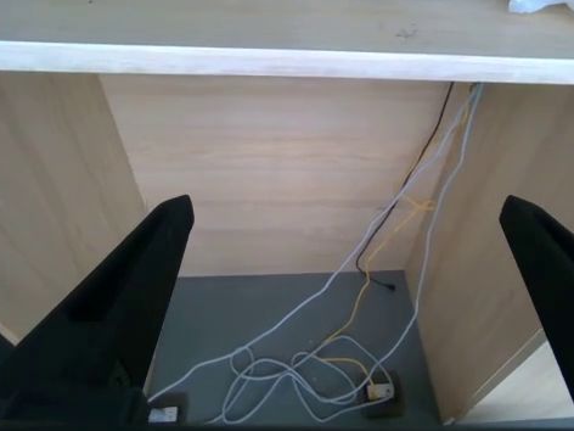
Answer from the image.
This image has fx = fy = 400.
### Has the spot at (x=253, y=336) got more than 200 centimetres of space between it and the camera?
No.

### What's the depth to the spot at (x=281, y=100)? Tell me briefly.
Looks like 86.5 centimetres.

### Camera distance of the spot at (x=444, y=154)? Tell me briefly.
About 93.0 centimetres from the camera.

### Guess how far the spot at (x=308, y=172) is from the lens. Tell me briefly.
That's 100.7 centimetres.

